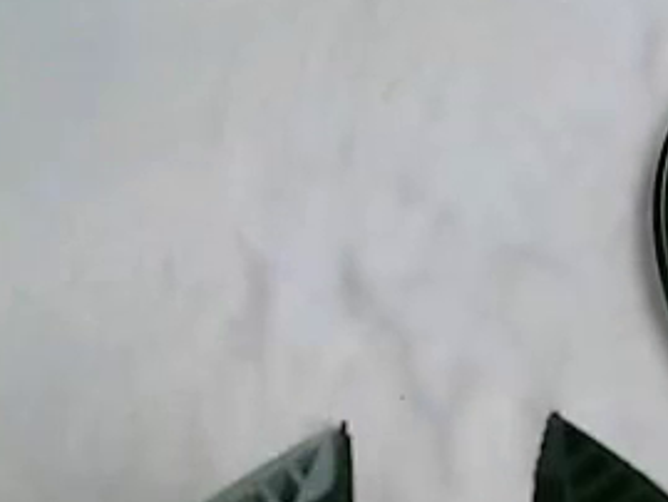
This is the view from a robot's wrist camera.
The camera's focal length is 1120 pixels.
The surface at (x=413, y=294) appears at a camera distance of 22 centimeters.
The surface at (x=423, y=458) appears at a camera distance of 20 centimeters.
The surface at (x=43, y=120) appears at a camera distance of 28 centimeters.
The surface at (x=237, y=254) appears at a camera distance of 24 centimeters.
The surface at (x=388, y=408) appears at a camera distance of 21 centimeters.
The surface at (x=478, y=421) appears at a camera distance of 20 centimeters.
